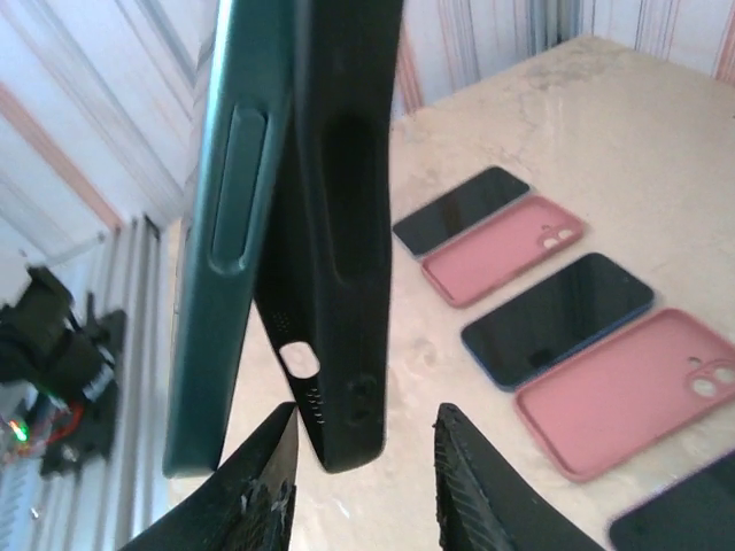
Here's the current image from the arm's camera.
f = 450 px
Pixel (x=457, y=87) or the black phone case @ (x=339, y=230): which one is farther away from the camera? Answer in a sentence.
Pixel (x=457, y=87) is deeper.
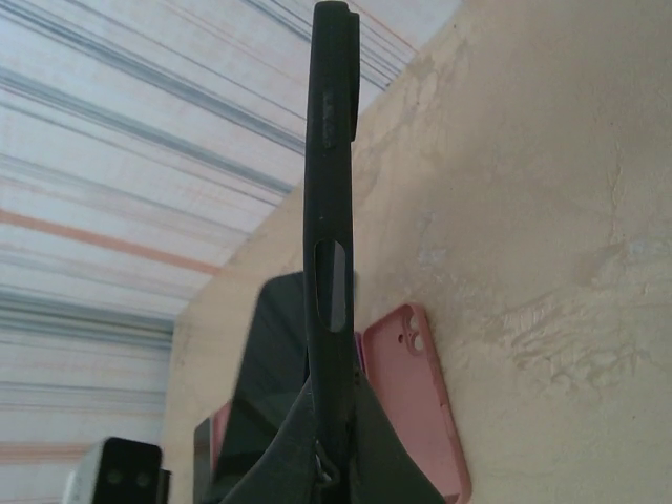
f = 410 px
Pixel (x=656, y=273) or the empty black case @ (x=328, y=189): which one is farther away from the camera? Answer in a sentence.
Pixel (x=656, y=273) is deeper.
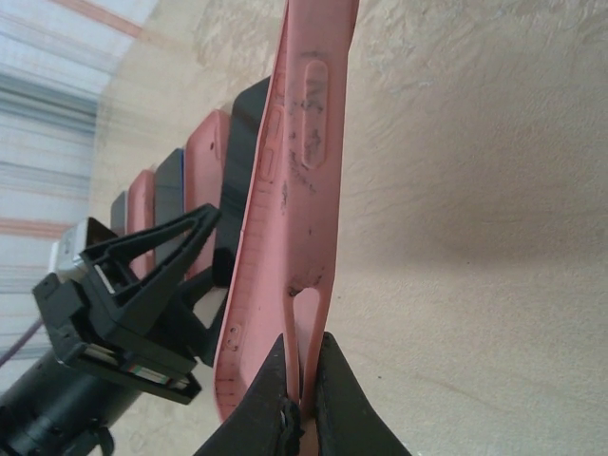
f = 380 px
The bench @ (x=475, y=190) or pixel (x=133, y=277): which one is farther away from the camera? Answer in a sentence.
Pixel (x=133, y=277) is deeper.
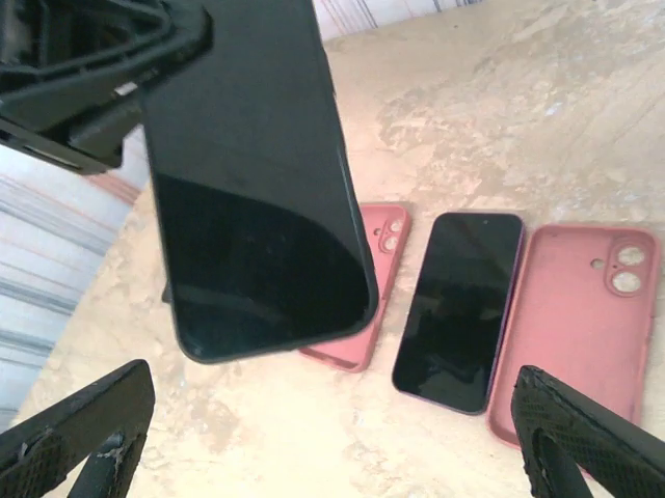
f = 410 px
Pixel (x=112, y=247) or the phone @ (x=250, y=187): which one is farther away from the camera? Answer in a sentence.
Pixel (x=112, y=247) is deeper.
